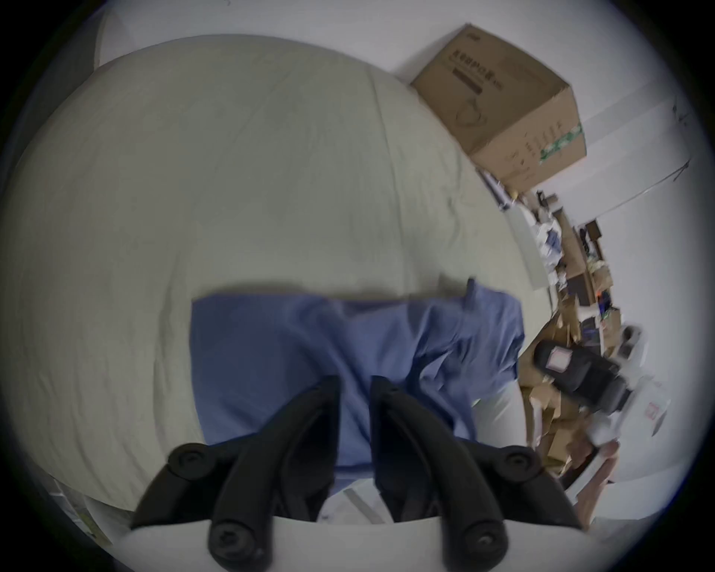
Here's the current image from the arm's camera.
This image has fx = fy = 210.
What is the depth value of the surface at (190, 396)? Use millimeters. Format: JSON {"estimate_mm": 105}
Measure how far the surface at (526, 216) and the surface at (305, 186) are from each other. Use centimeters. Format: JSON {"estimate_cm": 67.4}
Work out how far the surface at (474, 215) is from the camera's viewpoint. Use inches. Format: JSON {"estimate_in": 15.7}
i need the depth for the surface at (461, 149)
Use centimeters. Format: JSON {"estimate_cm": 56.7}
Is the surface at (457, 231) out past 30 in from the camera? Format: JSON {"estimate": false}
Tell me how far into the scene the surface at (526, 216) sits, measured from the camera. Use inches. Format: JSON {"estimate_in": 20.0}
